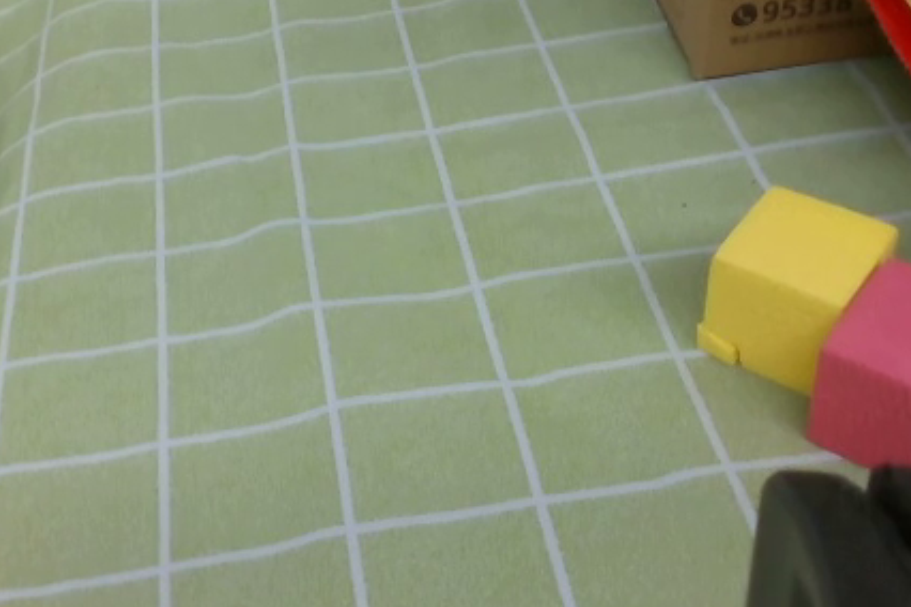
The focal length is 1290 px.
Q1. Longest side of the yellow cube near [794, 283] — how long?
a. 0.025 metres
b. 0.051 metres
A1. b. 0.051 metres

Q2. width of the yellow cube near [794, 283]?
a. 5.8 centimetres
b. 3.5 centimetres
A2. b. 3.5 centimetres

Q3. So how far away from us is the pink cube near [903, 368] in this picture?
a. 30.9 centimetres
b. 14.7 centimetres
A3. a. 30.9 centimetres

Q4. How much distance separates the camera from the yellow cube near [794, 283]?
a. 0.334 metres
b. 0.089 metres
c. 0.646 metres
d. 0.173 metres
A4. a. 0.334 metres

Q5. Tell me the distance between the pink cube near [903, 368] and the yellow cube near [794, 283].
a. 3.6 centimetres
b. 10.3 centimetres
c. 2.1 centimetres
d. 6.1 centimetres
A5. a. 3.6 centimetres

